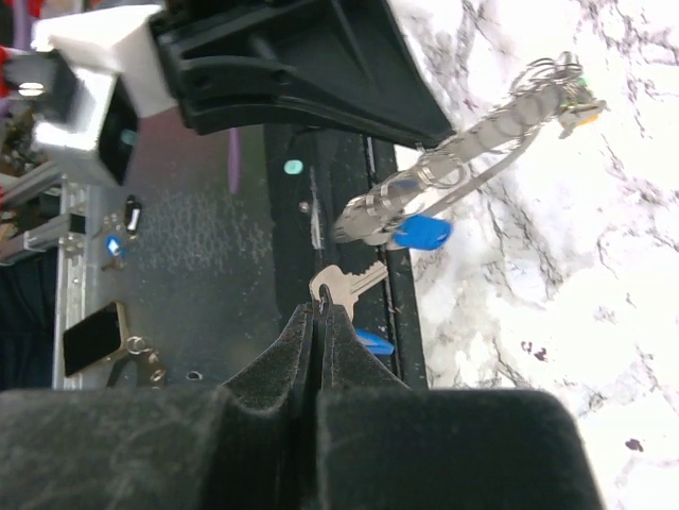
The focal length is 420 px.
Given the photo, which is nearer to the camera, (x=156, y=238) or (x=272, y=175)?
(x=272, y=175)

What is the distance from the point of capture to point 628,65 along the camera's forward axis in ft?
1.02

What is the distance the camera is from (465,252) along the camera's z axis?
0.35 m

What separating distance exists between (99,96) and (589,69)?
1.122 ft

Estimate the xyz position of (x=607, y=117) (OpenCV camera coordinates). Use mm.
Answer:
(201, -107, 313)

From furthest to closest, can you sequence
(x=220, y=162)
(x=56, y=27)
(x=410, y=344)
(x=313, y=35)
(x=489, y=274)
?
(x=220, y=162)
(x=410, y=344)
(x=489, y=274)
(x=313, y=35)
(x=56, y=27)

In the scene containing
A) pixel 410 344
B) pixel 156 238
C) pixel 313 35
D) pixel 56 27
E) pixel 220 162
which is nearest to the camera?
pixel 56 27

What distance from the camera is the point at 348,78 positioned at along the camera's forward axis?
7.37 inches

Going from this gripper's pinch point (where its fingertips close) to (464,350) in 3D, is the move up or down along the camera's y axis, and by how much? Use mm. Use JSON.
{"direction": "down", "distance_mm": 56}

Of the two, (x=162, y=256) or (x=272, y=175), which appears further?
(x=162, y=256)

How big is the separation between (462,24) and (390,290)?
0.26m

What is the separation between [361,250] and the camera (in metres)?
0.41

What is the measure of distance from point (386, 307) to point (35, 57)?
31.0cm

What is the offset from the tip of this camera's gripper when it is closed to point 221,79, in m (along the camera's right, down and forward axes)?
(-0.044, -0.093, 0.022)

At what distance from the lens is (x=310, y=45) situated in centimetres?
18.7

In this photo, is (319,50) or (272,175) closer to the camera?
(319,50)

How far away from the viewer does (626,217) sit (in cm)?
29.7

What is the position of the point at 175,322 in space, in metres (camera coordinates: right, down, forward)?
(-0.212, 0.082, 0.527)

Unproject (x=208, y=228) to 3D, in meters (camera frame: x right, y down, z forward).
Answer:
(-0.168, -0.036, 0.519)

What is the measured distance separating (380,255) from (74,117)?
0.28 metres

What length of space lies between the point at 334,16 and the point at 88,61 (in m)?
0.10

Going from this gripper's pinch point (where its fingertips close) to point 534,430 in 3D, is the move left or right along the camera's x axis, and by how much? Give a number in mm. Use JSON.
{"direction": "right", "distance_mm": 20}

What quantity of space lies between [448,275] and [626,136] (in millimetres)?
168

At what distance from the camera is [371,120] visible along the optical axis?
19.2cm

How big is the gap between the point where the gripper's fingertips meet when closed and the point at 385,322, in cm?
24.4

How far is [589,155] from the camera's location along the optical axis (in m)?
0.32

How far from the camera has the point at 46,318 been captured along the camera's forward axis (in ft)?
2.92
